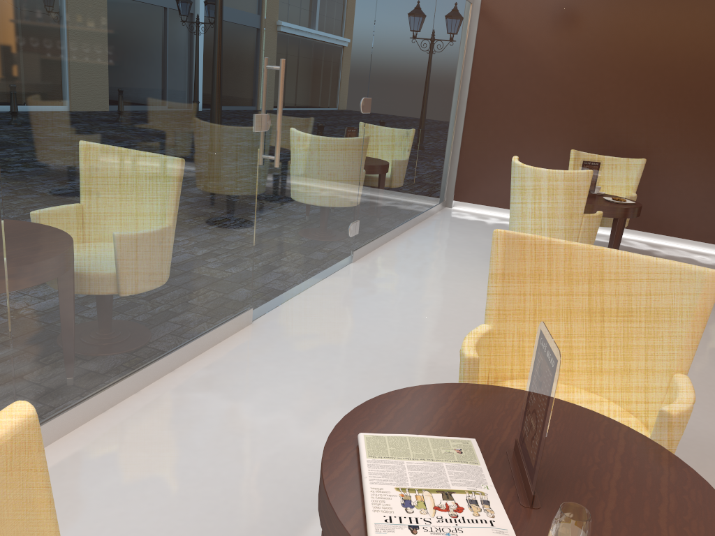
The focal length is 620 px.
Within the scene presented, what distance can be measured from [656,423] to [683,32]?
253 inches

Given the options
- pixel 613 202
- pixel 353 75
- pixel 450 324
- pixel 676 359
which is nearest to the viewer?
pixel 676 359

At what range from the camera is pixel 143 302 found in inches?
110

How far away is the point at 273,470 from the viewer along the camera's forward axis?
7.88 ft

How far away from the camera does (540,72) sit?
7420 mm

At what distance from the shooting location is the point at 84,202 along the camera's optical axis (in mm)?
2358

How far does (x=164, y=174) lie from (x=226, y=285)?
858 millimetres

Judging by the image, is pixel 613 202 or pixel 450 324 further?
pixel 613 202

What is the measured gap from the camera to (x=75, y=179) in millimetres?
2299

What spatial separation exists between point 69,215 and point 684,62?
268 inches

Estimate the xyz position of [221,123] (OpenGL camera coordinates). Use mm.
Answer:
(-679, 721, -3097)

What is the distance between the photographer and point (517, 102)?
7.60 meters

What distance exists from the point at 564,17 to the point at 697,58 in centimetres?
152

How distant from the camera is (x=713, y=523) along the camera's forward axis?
1.26m

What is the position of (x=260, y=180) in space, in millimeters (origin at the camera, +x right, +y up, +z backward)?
(-560, 504, -3558)

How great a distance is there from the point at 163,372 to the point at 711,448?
262cm

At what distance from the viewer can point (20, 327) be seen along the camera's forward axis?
220 cm

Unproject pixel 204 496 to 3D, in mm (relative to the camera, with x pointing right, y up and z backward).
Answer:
(-548, -817, -2213)

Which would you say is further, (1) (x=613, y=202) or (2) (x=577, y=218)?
(1) (x=613, y=202)

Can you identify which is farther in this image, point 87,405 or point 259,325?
point 259,325

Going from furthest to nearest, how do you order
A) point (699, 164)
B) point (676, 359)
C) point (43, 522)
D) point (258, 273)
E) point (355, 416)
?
point (699, 164), point (258, 273), point (676, 359), point (355, 416), point (43, 522)

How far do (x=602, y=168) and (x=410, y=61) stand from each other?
2.38 m

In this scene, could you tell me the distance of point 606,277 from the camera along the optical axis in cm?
221
